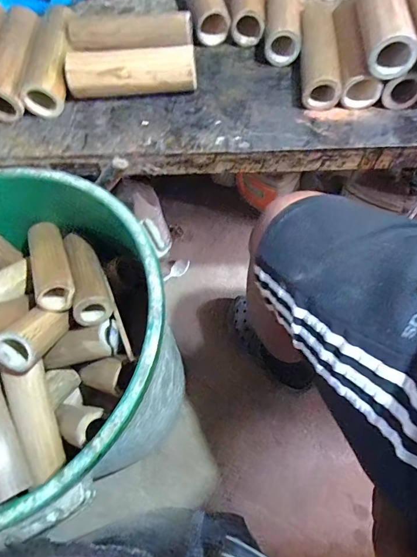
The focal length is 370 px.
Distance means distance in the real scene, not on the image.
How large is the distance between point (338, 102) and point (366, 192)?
0.38 meters

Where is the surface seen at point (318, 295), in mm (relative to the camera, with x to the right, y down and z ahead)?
(122, 19, 400)

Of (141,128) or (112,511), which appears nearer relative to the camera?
(141,128)

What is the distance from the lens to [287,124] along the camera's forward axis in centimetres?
51.8

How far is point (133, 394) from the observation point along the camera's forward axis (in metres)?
0.39

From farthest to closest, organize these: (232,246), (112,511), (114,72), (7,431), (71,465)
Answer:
(232,246)
(112,511)
(114,72)
(7,431)
(71,465)

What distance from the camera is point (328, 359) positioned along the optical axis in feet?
1.28

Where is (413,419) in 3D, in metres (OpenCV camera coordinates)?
(0.182, 0.125, 0.321)

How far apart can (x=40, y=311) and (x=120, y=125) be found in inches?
11.19

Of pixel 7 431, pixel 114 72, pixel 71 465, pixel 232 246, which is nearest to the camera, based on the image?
pixel 71 465

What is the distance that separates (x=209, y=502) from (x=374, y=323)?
65.0 centimetres

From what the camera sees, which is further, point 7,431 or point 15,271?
point 15,271

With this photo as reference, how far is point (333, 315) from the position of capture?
385mm

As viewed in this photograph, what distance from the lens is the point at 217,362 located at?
898 mm

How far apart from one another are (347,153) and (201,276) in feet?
1.89

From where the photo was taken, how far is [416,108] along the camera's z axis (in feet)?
1.69

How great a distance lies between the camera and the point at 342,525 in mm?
750

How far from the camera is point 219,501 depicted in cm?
80.3

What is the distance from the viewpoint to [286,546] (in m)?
0.76

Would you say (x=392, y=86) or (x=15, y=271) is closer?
(x=392, y=86)

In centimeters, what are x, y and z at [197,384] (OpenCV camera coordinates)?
(-2.7, 25.8, 89.0)

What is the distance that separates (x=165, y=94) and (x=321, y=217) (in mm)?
302

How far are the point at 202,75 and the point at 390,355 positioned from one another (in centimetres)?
46.8
